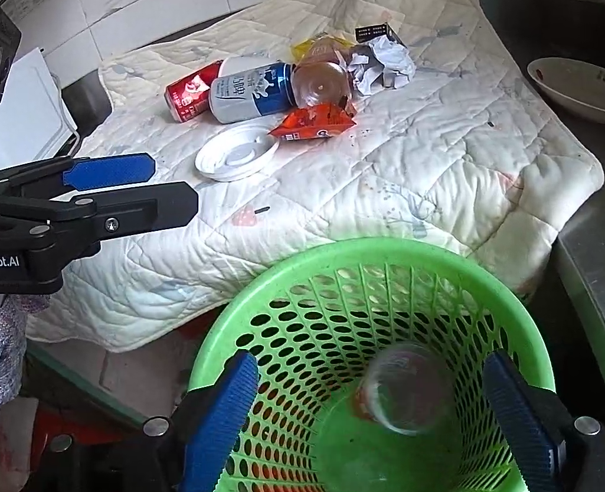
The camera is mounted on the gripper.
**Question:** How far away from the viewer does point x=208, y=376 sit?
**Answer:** 10.9 inches

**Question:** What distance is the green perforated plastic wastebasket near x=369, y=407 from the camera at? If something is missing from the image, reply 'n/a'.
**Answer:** 13.6 inches

